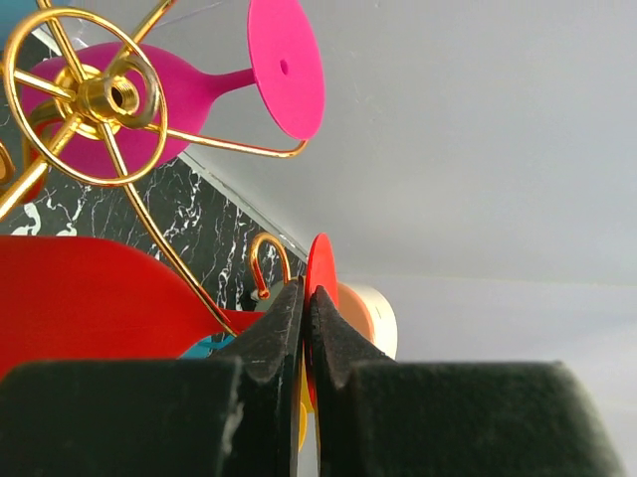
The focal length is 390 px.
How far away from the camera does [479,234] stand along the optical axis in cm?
74.7

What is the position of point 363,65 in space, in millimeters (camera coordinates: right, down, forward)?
(59, -197, 434)

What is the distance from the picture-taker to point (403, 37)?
394mm

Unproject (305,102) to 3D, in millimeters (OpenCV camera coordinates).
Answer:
(-3, -74, 207)

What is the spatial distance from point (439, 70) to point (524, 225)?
390 mm

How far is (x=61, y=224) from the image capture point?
0.43 metres

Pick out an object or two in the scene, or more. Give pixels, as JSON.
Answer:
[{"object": "magenta glass", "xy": [195, 87]}]

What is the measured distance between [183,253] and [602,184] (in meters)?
0.62

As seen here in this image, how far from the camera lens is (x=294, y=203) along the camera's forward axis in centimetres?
75.8

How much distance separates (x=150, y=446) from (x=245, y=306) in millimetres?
724

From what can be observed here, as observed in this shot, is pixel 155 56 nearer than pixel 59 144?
No

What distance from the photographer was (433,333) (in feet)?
3.04

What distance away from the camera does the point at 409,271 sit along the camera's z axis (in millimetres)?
998

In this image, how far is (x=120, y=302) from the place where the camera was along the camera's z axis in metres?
0.16

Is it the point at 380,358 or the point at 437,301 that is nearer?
the point at 380,358

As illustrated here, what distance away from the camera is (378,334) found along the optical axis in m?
0.64

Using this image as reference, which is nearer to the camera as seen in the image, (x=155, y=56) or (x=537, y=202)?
(x=155, y=56)

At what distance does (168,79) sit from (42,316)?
0.448 feet
